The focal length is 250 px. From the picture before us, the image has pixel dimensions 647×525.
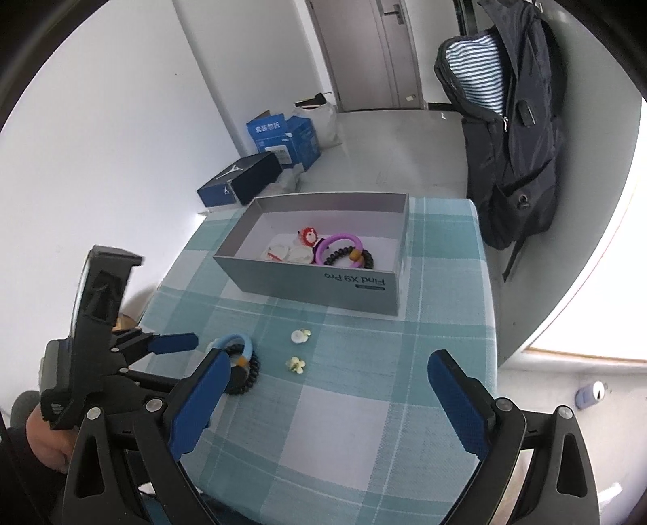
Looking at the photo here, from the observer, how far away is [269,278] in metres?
0.231

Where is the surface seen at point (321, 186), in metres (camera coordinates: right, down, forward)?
(-0.047, -0.474, 1.202)

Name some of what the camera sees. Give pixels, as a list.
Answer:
- purple bangle (342,246)

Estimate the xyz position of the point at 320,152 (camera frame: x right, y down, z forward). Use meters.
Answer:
(-0.064, -0.845, 1.490)

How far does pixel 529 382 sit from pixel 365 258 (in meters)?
0.585

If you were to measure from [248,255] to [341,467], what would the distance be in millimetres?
242

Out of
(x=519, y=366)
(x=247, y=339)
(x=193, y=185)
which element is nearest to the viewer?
(x=247, y=339)

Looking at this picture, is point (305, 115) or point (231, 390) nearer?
point (231, 390)

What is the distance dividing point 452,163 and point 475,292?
1208mm

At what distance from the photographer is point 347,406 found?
0.180 m

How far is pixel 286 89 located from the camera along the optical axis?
1431mm

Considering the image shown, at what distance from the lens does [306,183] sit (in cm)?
125.7

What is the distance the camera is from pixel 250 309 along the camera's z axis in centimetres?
26.3

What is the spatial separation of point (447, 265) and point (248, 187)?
97.0 cm

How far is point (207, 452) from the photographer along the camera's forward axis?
0.567 ft

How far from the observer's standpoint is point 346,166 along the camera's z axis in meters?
1.293

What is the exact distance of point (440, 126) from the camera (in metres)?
1.458

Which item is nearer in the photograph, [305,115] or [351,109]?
[305,115]
